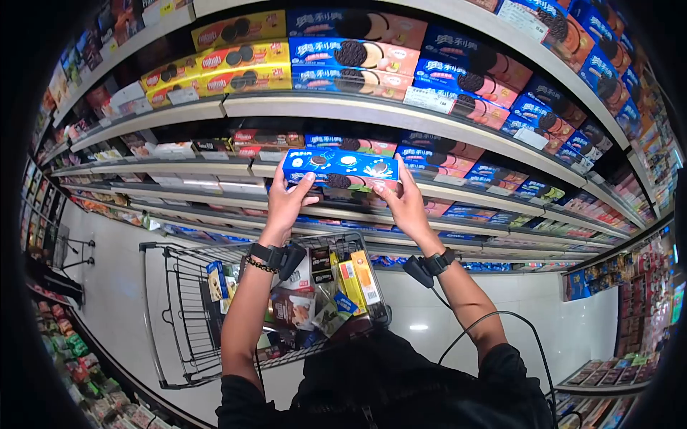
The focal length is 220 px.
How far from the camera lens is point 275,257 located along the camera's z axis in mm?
342

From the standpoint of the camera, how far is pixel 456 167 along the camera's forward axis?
51.6 cm

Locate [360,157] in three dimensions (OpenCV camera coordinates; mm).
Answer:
(7, -111, 391)

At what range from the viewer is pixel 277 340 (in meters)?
0.66

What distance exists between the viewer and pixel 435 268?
1.179ft

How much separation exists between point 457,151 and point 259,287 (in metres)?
0.50

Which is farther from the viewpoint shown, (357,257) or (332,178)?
(357,257)

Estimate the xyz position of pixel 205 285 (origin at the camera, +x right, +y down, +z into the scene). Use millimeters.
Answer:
(-592, 264, 687)

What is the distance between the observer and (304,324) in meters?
0.71

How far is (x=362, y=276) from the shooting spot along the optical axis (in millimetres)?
750

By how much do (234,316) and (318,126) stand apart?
0.41 m

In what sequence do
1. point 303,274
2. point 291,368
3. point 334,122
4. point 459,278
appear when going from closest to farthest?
point 459,278, point 334,122, point 291,368, point 303,274

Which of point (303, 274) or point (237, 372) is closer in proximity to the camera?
point (237, 372)

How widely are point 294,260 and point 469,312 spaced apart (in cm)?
32.7

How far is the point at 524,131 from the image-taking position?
0.35 meters

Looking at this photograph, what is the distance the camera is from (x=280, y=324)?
70.4 centimetres

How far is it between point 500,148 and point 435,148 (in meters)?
0.15

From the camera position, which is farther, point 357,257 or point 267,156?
point 357,257

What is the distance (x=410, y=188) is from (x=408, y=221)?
0.06 m

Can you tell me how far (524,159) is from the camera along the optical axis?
0.41m

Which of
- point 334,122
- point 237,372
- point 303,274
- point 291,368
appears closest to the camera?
point 237,372

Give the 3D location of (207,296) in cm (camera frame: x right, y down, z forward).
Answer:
(-57.6, 30.1, 66.6)

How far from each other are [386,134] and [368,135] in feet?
0.14
